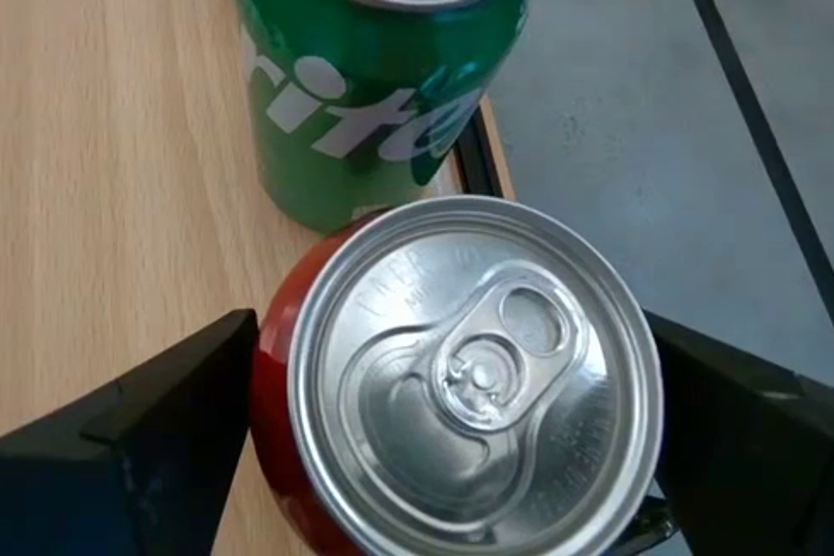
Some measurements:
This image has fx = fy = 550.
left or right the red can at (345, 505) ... Left
